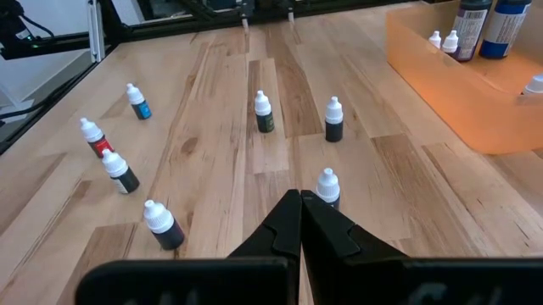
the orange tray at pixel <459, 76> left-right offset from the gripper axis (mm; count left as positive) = -159
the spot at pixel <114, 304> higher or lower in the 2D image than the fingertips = lower
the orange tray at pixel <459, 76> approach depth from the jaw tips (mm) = 164
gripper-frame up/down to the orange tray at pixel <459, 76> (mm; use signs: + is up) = +33
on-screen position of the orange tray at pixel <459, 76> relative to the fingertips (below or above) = above
